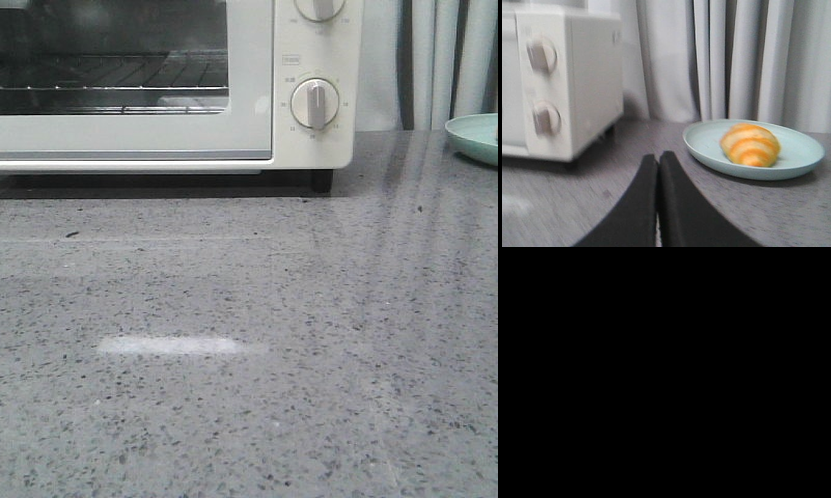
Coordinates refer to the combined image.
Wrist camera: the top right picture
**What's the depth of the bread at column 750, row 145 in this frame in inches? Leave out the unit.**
16.2

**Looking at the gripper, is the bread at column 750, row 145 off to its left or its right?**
right

